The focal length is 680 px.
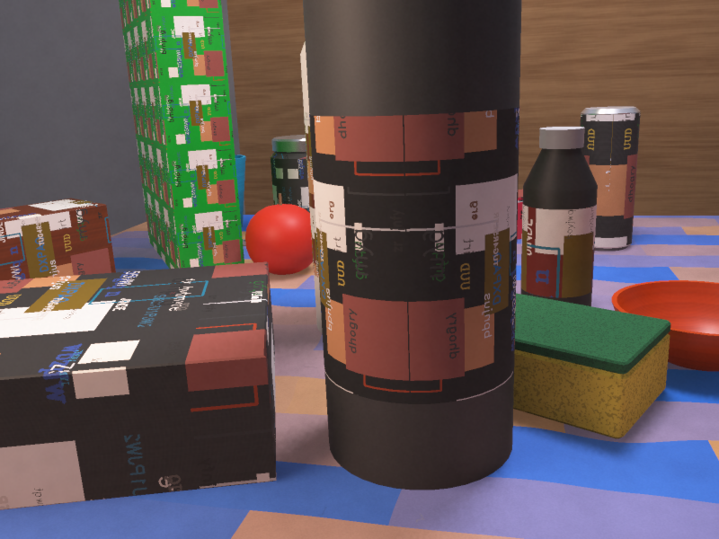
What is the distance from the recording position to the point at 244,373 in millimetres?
283

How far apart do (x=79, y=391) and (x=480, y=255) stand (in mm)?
170

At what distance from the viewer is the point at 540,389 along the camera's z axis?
1.112ft

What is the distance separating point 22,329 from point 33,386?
64mm

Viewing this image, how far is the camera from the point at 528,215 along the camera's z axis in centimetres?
48.0

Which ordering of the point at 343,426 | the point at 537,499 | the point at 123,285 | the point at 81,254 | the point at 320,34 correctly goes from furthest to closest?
the point at 81,254 → the point at 123,285 → the point at 343,426 → the point at 537,499 → the point at 320,34

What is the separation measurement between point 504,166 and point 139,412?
0.587ft

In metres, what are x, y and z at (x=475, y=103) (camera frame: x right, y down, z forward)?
(0.043, -0.061, 0.250)

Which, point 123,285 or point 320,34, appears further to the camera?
point 123,285

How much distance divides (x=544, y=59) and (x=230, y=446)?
0.95 m

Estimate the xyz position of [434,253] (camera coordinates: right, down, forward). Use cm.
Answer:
(2.9, -0.6, 26.0)

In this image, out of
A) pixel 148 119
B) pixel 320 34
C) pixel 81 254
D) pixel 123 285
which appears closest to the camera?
pixel 320 34

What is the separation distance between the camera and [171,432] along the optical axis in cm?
28.6

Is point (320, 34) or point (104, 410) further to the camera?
point (104, 410)

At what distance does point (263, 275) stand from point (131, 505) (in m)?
0.15

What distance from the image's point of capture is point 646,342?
330 mm

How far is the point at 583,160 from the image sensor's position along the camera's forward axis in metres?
0.47

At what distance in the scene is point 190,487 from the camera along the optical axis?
29.4 centimetres

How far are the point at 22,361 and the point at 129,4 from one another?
461mm

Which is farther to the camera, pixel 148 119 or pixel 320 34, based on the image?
pixel 148 119

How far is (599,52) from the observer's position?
3.465 feet

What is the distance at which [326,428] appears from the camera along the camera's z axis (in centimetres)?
34.3

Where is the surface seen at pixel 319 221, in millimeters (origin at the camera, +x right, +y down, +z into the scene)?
(-17, -20, 286)
